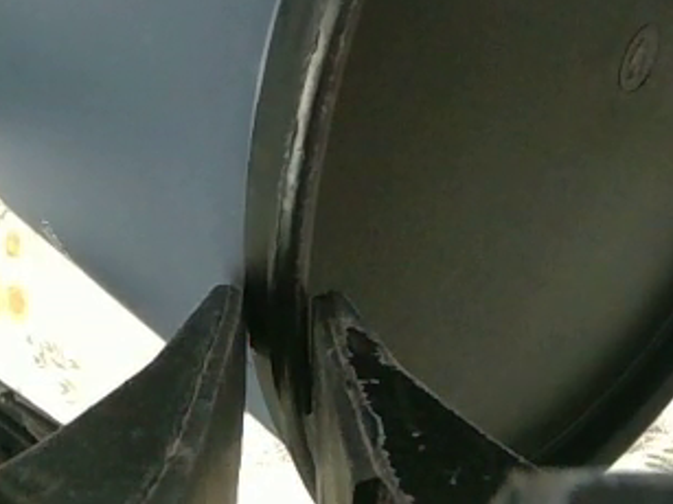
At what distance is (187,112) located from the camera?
0.138 meters

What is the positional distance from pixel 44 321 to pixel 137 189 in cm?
47.4

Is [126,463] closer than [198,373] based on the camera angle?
Yes

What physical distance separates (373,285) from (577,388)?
0.101 meters

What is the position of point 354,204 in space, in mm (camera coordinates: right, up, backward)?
(3, 8, -163)

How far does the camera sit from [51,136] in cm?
16.4

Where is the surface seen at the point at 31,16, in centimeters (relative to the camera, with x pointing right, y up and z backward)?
(-5.1, 3.9, -15.3)

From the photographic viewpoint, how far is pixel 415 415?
0.305 ft

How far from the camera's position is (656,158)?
0.780 feet

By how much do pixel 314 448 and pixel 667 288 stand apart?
16.6 cm

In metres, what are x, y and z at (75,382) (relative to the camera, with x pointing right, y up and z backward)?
(-0.162, -0.080, -0.584)

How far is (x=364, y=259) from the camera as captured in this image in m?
0.171

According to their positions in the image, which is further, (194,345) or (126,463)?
(194,345)

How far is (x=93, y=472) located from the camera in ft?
0.250

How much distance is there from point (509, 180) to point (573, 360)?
0.071 meters

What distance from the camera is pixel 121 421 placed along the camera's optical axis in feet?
0.294

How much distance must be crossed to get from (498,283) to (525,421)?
0.048 meters

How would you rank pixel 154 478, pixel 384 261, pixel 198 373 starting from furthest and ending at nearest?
pixel 384 261 → pixel 198 373 → pixel 154 478

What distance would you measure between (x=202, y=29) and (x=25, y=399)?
0.544 meters

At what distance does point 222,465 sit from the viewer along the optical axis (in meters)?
0.105

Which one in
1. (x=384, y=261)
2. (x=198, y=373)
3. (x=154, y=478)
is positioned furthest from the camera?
(x=384, y=261)

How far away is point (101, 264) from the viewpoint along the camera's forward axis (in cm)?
17.4

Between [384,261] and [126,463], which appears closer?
[126,463]
